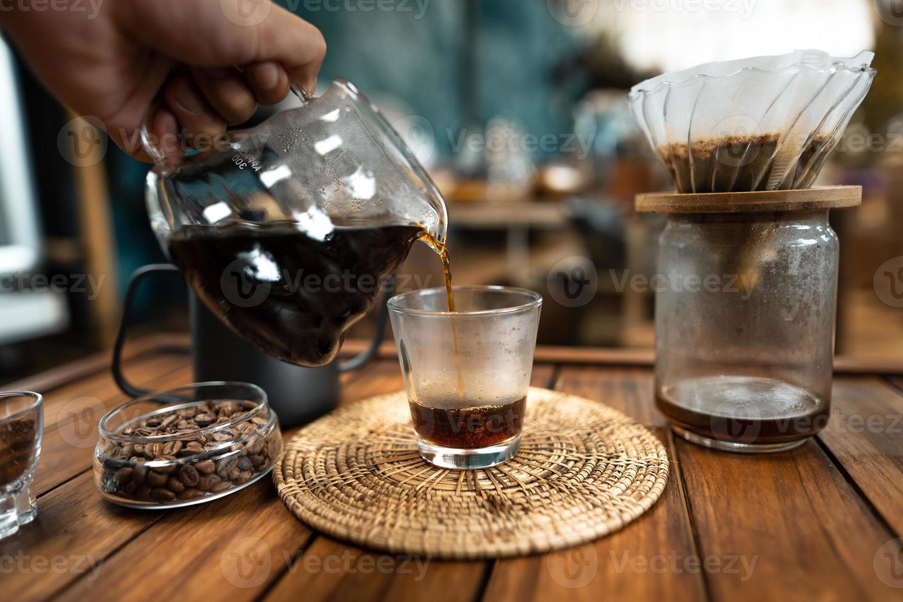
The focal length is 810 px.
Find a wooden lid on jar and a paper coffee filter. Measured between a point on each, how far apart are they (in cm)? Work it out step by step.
Wooden lid on jar: pixel (753, 200), depth ≈ 42.3 cm
Paper coffee filter: pixel (750, 119), depth ≈ 42.1 cm
Gap in the image plane ≈ 4.2 cm
Depth gap = 42.3 - 42.1 = 0.2 cm
Straight-line distance = √(gap in the image plane² + depth gap²) = √(4.2² + 0.2²) = 4.2 cm
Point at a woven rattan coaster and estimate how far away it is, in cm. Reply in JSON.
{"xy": [480, 505], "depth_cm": 38.8}
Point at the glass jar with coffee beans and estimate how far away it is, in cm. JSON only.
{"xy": [186, 444], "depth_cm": 40.4}
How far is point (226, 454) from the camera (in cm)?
40.8
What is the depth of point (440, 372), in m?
0.426
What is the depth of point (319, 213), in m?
0.375
